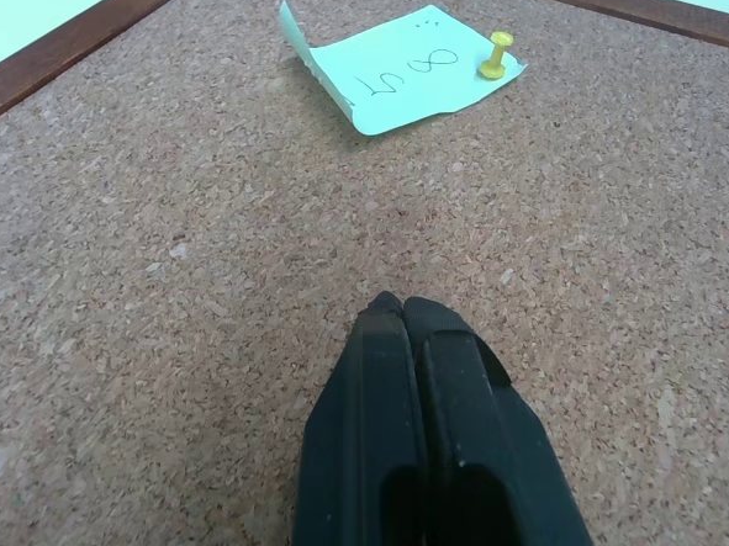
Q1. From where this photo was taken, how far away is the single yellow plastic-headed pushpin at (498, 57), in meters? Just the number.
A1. 0.146

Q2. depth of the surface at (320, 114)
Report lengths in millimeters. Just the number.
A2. 142

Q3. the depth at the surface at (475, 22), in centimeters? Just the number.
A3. 17.1

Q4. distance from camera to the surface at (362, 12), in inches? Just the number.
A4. 6.8

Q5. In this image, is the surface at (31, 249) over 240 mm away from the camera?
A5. no

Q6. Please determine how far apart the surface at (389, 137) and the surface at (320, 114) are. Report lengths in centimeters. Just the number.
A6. 2.2

